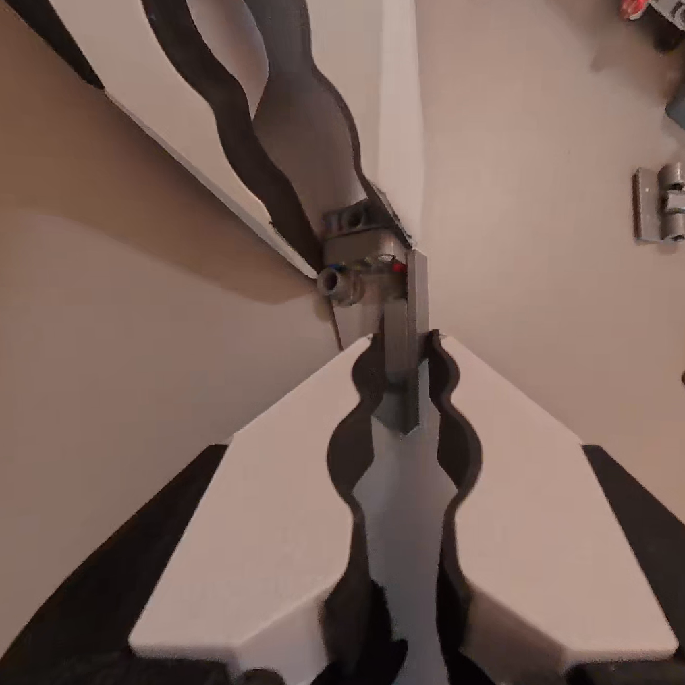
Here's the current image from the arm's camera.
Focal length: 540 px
Distance, pixel (308, 294) to pixel (611, 364)?
A. 3 in B. 4 in
B
Which is farther out, pixel (285, 625) or pixel (534, 252)?
A. pixel (534, 252) B. pixel (285, 625)
A
How far into the scene is pixel (308, 294), counting from the camera?
A. 6 in B. 20 in C. 11 in
A
What's the depth to the sub-assembly near (356, 252)?
A. 3 in B. 12 in C. 6 in
C
What's the distance to the thin grey plate near (405, 374) from the camera position?
A. 12 in B. 8 in C. 6 in
C
